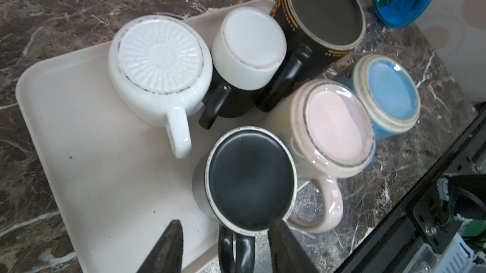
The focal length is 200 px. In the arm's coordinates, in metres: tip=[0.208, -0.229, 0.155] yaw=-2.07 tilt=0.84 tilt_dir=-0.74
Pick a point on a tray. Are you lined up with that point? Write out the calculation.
Tray: at (120, 184)
Spot straight below the gripper: (192, 212)
Error right in the image ≈ -0.079 m
Error up in the image ≈ 0.029 m
Image right, in the arm's axes = (cos(yaw), sin(yaw)) = (cos(-2.07), sin(-2.07)) = (-0.479, -0.878)
Image up, in the arm's axes = (-sin(yaw), cos(yaw)) = (0.878, -0.479)
Move = error right × image right + error up × image up = -0.079 × (-0.479, -0.878) + 0.029 × (0.878, -0.479) = (0.063, 0.055) m
Target = tip + move = (0.208, -0.229) + (0.063, 0.055) = (0.271, -0.174) m
Distance to move = √(0.063² + 0.055²) = 0.084 m
Lined up (within 0.02 m)? 0.084 ≥ 0.02, so no
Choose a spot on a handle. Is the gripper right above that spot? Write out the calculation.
Handle: at (177, 121)
Spot straight below the gripper: (192, 212)
Error right in the image ≈ -0.025 m
Error up in the image ≈ 0.074 m
Image right, in the arm's axes = (cos(yaw), sin(yaw)) = (cos(-2.07), sin(-2.07)) = (-0.479, -0.878)
Image up, in the arm's axes = (-sin(yaw), cos(yaw)) = (0.878, -0.479)
Move = error right × image right + error up × image up = -0.025 × (-0.479, -0.878) + 0.074 × (0.878, -0.479) = (0.077, -0.013) m
Target = tip + move = (0.208, -0.229) + (0.077, -0.013) = (0.285, -0.242) m
Distance to move = √(0.077² + (-0.013)²) = 0.078 m
Lined up (within 0.02 m)? 0.078 ≥ 0.02, so no
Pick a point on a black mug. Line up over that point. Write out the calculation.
Black mug: at (317, 12)
Spot straight below the gripper: (192, 212)
Error right in the image ≈ 0.113 m
Error up in the image ≈ 0.189 m
Image right, in the arm's axes = (cos(yaw), sin(yaw)) = (cos(-2.07), sin(-2.07)) = (-0.479, -0.878)
Image up, in the arm's axes = (-sin(yaw), cos(yaw)) = (0.878, -0.479)
Move = error right × image right + error up × image up = 0.113 × (-0.479, -0.878) + 0.189 × (0.878, -0.479) = (0.112, -0.190) m
Target = tip + move = (0.208, -0.229) + (0.112, -0.190) = (0.320, -0.419) m
Distance to move = √(0.112² + (-0.190)²) = 0.221 m
Lined up to begin with (within 0.02 m)? 0.221 ≥ 0.02, so no
